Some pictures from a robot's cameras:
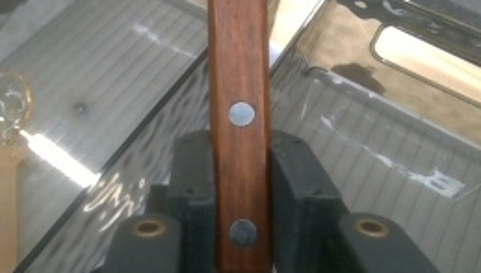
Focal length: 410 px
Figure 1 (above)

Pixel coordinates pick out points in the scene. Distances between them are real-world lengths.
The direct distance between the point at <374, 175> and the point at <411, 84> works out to 6.5 cm.
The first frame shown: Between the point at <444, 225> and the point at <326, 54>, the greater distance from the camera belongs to the point at <326, 54>.
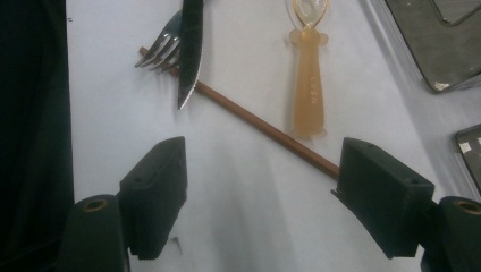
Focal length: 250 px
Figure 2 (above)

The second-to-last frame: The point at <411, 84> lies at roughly 27.1 cm from the camera.
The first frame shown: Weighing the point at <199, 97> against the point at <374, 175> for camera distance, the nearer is the point at <199, 97>.
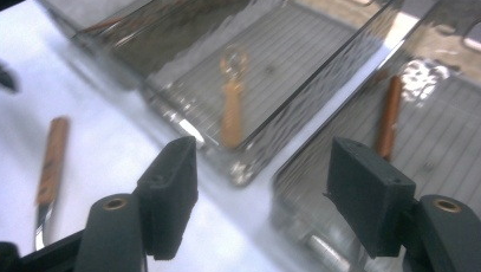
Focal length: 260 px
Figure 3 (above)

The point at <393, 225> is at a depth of 7.1 cm.
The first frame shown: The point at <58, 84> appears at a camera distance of 26.6 cm.
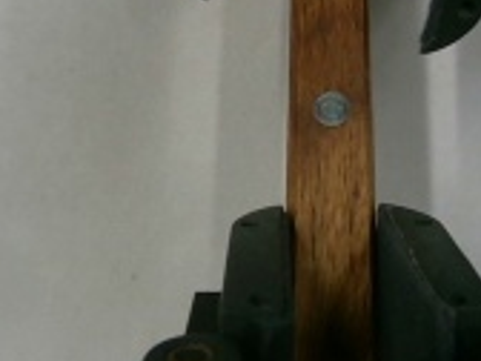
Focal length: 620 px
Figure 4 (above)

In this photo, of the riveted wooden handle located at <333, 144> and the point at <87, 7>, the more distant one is the point at <87, 7>.
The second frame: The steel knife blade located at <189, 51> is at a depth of 14.8 cm.
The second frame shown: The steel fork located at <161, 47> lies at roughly 15.7 cm from the camera.
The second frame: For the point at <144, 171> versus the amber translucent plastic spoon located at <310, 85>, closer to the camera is the point at <144, 171>.
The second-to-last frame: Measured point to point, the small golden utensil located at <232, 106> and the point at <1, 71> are 20.1 cm apart.
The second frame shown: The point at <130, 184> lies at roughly 6.7 cm from the camera.
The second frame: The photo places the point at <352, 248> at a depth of 14.1 cm.
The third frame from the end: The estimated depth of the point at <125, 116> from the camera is 14.1 cm.
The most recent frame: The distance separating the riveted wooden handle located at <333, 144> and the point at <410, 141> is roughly 6.3 cm.
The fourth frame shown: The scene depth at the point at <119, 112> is 16.1 cm.
